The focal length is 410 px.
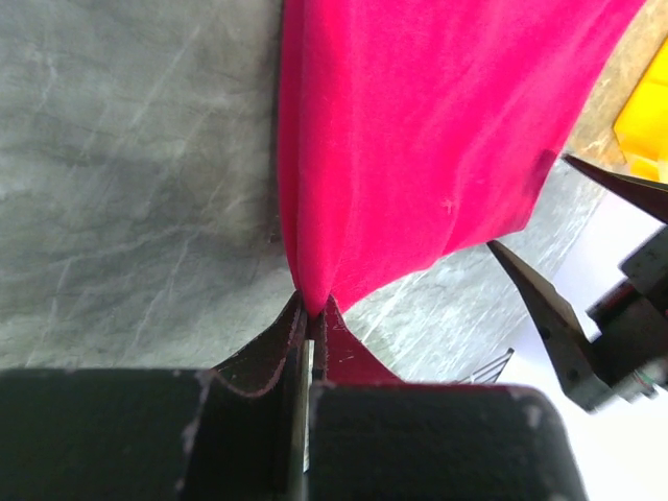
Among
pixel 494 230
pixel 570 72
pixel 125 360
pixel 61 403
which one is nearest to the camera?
pixel 61 403

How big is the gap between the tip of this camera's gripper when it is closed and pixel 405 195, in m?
0.072

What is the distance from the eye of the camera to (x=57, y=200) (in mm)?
100

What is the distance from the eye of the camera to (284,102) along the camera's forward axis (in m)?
0.127

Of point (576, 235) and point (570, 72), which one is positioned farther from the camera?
point (576, 235)

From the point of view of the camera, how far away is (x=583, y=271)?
0.629 metres

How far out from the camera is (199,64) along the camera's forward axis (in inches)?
4.21

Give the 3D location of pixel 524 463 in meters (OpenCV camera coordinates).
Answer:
(0.014, 0.015, 0.029)

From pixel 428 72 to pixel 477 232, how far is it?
5.25 inches

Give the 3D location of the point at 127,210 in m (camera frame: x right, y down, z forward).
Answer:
(-0.057, -0.012, 0.114)

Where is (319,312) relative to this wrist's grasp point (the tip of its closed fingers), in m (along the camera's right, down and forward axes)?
(0.002, 0.000, -0.027)

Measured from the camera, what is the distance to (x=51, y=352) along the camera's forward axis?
11.9 cm

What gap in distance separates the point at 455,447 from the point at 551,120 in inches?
11.29

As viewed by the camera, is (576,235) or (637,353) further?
(576,235)

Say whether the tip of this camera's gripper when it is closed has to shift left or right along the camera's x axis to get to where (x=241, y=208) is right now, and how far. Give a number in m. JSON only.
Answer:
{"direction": "left", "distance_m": 0.025}

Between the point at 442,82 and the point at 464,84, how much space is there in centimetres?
1.8

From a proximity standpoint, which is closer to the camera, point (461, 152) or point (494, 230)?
point (461, 152)

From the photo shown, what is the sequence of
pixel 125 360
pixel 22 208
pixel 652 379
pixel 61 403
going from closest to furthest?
pixel 61 403, pixel 22 208, pixel 125 360, pixel 652 379

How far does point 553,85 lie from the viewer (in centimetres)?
24.0

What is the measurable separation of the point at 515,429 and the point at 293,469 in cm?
5.8

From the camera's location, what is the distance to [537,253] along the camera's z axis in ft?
1.526

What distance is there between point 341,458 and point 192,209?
112 millimetres

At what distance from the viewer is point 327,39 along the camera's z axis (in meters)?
0.118

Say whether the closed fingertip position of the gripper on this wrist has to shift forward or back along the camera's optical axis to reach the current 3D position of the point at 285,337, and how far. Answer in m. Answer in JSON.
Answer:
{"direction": "back", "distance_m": 0.050}

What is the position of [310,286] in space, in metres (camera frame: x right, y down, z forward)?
(-0.008, 0.012, 0.143)

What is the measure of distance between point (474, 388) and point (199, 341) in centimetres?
14.4

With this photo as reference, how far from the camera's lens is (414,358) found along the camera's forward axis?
35.6 cm
